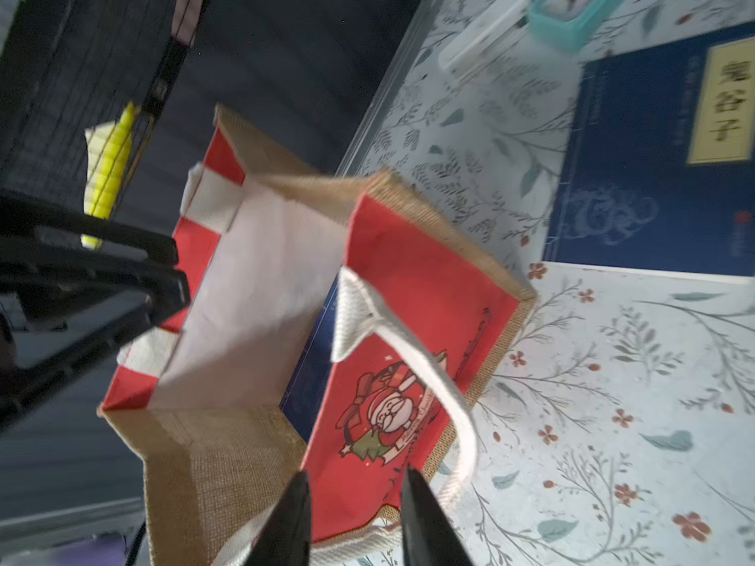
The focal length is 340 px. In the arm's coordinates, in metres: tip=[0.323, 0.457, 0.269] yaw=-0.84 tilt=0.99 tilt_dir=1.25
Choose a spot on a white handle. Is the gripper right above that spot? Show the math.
White handle: pixel (363, 314)
Where the gripper would land: (546, 454)
Offset right in the picture ≈ -0.015 m
Offset up in the picture ≈ 0.057 m
Picture right, in the arm's axes = (cos(yaw), sin(yaw)) = (cos(-0.84), sin(-0.84)) = (0.667, -0.745)
Picture up, in the arm's axes = (-sin(yaw), cos(yaw)) = (0.745, 0.667)
Move = offset right × picture right + offset up × picture up = -0.015 × (0.667, -0.745) + 0.057 × (0.745, 0.667) = (0.032, 0.049) m
Goal = tip + move = (0.323, 0.457) + (0.032, 0.049) = (0.355, 0.506) m
Distance to move = √(0.032² + 0.049²) = 0.059 m
Lined up (within 0.02 m)? 0.059 ≥ 0.02, so no
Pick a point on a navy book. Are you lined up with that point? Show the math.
Navy book: pixel (664, 188)
Where the gripper would land: (546, 454)
Offset right in the picture ≈ 0.117 m
Offset up in the picture ≈ 0.185 m
Picture right, in the arm's axes = (cos(yaw), sin(yaw)) = (cos(-0.84), sin(-0.84)) = (0.667, -0.745)
Picture up, in the arm's axes = (-sin(yaw), cos(yaw)) = (0.745, 0.667)
Move = offset right × picture right + offset up × picture up = 0.117 × (0.667, -0.745) + 0.185 × (0.745, 0.667) = (0.216, 0.036) m
Goal = tip + move = (0.323, 0.457) + (0.216, 0.036) = (0.539, 0.493) m
Distance to move = √(0.216² + 0.036²) = 0.219 m
Lined up (within 0.02 m)? 0.219 ≥ 0.02, so no
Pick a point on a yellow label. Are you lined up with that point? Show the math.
Yellow label: pixel (727, 110)
Where the gripper would land: (546, 454)
Offset right in the picture ≈ 0.164 m
Offset up in the picture ≈ 0.228 m
Picture right, in the arm's axes = (cos(yaw), sin(yaw)) = (cos(-0.84), sin(-0.84)) = (0.667, -0.745)
Picture up, in the arm's axes = (-sin(yaw), cos(yaw)) = (0.745, 0.667)
Move = offset right × picture right + offset up × picture up = 0.164 × (0.667, -0.745) + 0.228 × (0.745, 0.667) = (0.279, 0.030) m
Goal = tip + move = (0.323, 0.457) + (0.279, 0.030) = (0.602, 0.487) m
Distance to move = √(0.279² + 0.030²) = 0.281 m
Lined up (within 0.02 m)? 0.281 ≥ 0.02, so no
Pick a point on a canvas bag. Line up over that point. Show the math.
Canvas bag: pixel (286, 222)
Where the gripper would land: (546, 454)
Offset right in the picture ≈ -0.135 m
Offset up in the picture ≈ 0.168 m
Picture right, in the arm's axes = (cos(yaw), sin(yaw)) = (cos(-0.84), sin(-0.84)) = (0.667, -0.745)
Picture up, in the arm's axes = (-sin(yaw), cos(yaw)) = (0.745, 0.667)
Move = offset right × picture right + offset up × picture up = -0.135 × (0.667, -0.745) + 0.168 × (0.745, 0.667) = (0.035, 0.213) m
Goal = tip + move = (0.323, 0.457) + (0.035, 0.213) = (0.358, 0.670) m
Distance to move = √(0.035² + 0.213²) = 0.216 m
Lined up before the move (within 0.02 m)? 0.216 ≥ 0.02, so no
